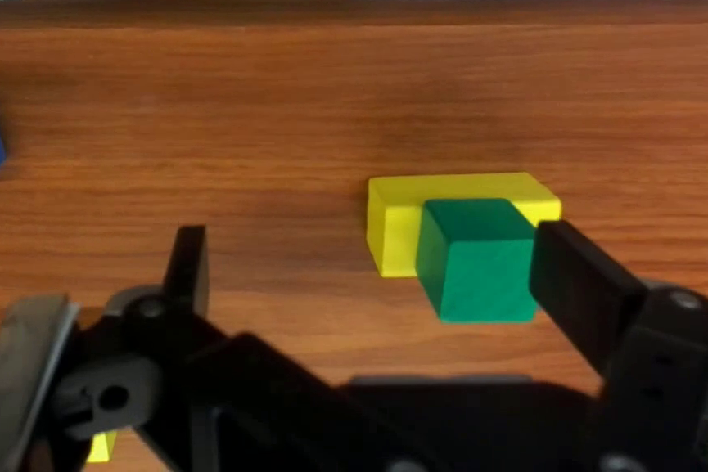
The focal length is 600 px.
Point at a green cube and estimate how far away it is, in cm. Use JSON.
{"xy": [476, 233], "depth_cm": 18.5}
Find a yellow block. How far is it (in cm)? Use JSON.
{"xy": [399, 195], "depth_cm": 21.9}
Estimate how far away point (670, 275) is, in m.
0.249
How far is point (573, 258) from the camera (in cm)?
13.9
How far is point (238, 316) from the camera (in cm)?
25.7
